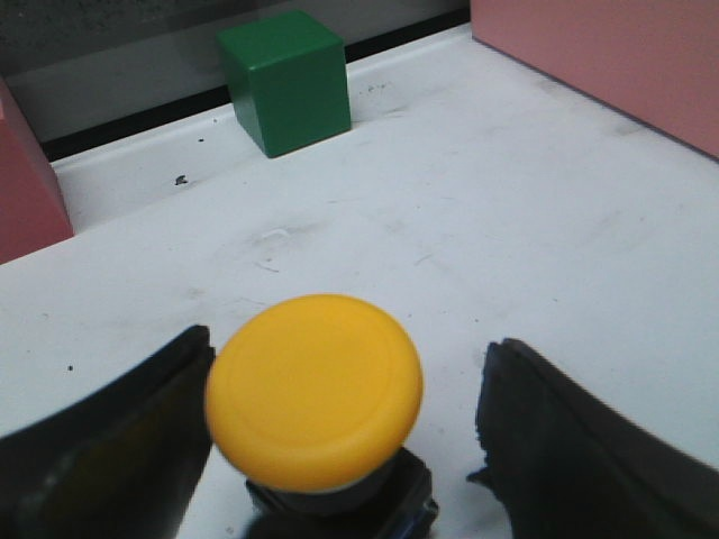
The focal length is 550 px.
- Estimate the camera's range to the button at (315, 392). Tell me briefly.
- The depth is 3.6 inches.
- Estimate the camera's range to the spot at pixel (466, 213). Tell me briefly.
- The depth is 9.4 inches.
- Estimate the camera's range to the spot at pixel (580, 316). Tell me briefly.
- The depth is 7.6 inches.
